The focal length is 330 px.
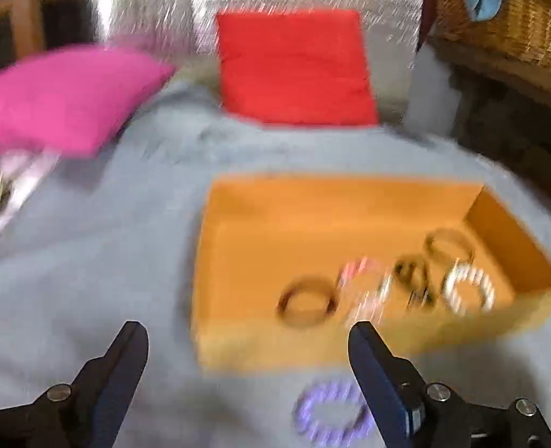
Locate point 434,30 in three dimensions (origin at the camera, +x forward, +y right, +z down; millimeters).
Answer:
(812, 504, -596)

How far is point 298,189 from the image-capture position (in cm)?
37.2

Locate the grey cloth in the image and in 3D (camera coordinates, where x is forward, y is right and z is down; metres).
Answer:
(117, 290), at (0.295, -0.155, 0.065)

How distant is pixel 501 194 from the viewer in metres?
0.491

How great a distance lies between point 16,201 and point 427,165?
2.457 feet

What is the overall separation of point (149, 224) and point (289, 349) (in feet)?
0.819

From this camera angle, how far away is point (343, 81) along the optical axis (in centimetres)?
77.8

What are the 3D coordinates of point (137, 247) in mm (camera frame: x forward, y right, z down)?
(350, -155, 26)

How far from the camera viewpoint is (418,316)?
0.213 meters

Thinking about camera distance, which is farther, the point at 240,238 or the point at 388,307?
the point at 240,238

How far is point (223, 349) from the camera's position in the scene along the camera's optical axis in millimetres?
215

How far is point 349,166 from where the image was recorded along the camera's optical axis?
0.545 metres

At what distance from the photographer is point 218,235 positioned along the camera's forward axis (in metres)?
0.367

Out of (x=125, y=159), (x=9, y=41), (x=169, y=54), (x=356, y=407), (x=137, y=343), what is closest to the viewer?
(x=137, y=343)

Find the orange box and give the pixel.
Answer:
[510, 242]

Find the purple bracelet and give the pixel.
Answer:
(331,413)

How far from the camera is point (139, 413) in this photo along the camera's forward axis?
0.199m

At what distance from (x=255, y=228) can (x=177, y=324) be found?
0.497 ft

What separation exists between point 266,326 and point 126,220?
269 millimetres

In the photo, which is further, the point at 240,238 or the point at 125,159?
the point at 125,159
